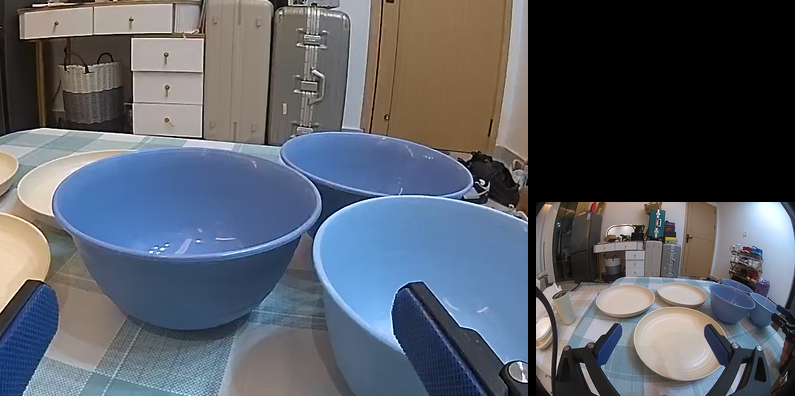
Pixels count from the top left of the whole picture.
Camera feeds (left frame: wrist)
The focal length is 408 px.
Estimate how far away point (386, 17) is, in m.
2.35
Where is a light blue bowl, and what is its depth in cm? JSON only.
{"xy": [492, 291], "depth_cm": 23.6}
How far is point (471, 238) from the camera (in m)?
0.26
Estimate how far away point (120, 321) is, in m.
0.28
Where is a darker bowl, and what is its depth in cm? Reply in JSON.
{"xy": [187, 231], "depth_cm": 36.1}
